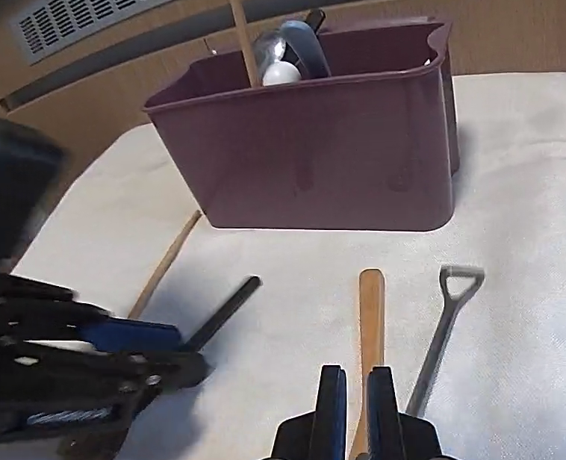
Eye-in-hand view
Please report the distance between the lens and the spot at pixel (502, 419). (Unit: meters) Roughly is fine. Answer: Its depth is about 0.16 meters.
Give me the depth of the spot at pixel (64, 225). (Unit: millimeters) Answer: I'd estimate 441 millimeters.
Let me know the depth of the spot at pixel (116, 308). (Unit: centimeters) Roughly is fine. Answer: Estimated at 31 centimeters.
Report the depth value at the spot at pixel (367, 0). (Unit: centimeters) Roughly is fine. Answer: 39 centimeters, roughly.
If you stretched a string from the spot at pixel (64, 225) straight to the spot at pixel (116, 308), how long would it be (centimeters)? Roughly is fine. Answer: Close to 18 centimeters.
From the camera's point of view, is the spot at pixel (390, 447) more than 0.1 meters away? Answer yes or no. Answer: no
